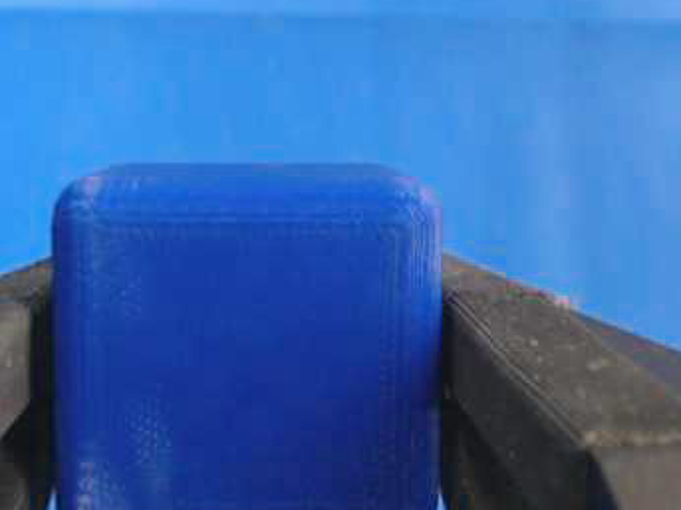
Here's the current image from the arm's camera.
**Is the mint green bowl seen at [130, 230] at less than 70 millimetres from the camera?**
not in the image

**How far does the camera sit from the blue block seen at [247, 352] (millimetres)? No need to be exact. Leave out the unit.**
135

